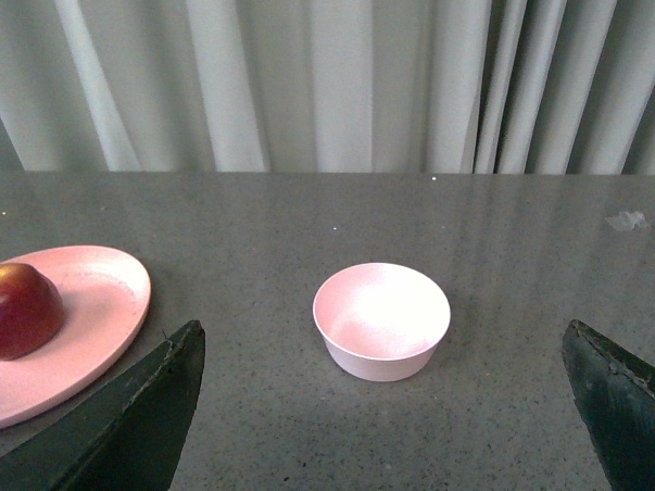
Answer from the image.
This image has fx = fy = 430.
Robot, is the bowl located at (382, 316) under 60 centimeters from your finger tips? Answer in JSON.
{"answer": true}
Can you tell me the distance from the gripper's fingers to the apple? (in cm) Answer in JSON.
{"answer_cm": 40.7}
